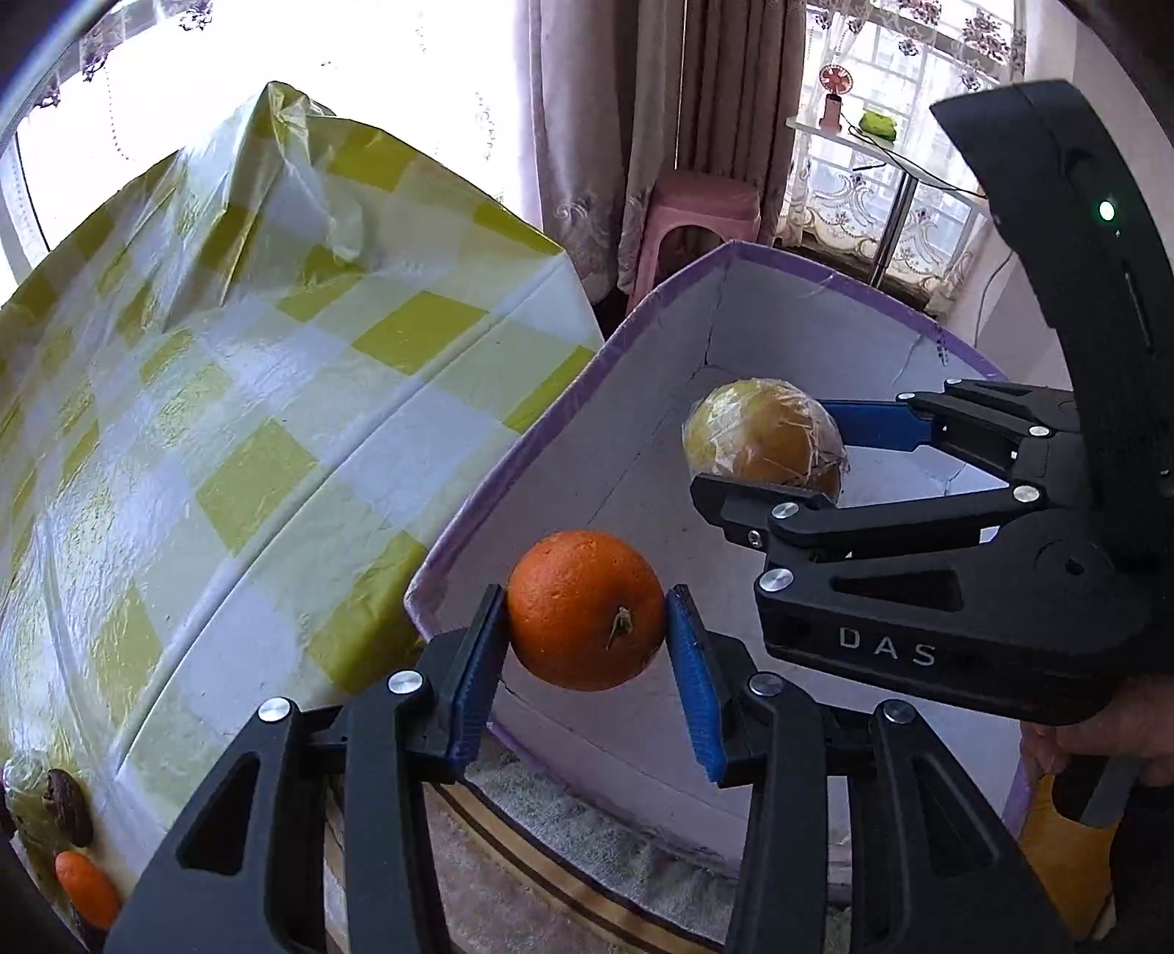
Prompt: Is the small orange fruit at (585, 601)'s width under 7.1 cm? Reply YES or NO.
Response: YES

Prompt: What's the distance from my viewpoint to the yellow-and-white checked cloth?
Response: 20.1 cm

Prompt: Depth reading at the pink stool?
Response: 89.8 cm

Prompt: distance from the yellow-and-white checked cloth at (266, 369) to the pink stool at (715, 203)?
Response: 104.6 cm

